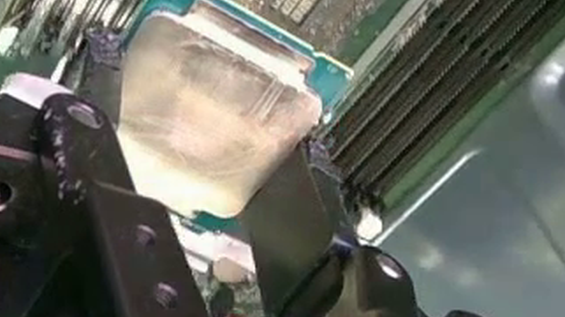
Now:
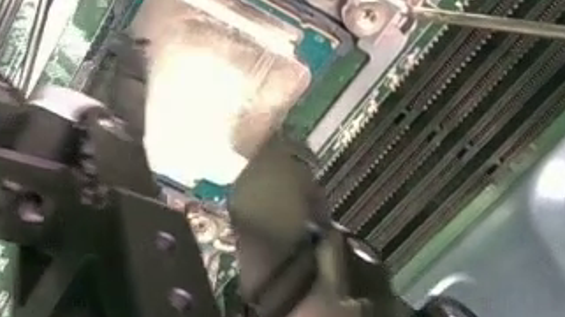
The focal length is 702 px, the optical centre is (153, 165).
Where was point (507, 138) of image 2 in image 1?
[516, 43]
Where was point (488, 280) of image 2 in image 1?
[499, 149]
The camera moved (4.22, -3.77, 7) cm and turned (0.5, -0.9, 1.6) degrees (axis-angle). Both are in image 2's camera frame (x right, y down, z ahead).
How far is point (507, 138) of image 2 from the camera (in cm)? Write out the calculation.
Same point in image 1: (516, 43)
Lens distortion: small
Corrected for the turn = (516, 43) rotated by (-0.5, 0.9, -1.6) degrees = (526, 38)
Shift in y = 38 - 138 = -100 px
Pixels from centre = 38 - 165 = -127 px
Depth = (focal length * move down - pixels from centre * move ahead) / shift = (702 * (-3.77) - (-127) * 7) / (-100) = (-2646.54 - (-889)) / (-100) = -1757.54 / (-100) = 17.6 cm
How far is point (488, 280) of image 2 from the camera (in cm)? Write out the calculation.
Same point in image 1: (499, 149)
Lens distortion: small
Corrected for the turn = (499, 149) rotated by (-0.5, 0.9, -1.6) degrees = (512, 145)
Shift in y = 145 - 280 = -135 px
Pixels from centre = 145 - 165 = -20 px
Depth = (focal length * move down - pixels from centre * move ahead) / shift = (702 * (-3.77) - (-20) * 7) / (-135) = (-2646.54 - (-140)) / (-135) = -2506.54 / (-135) = 18.6 cm
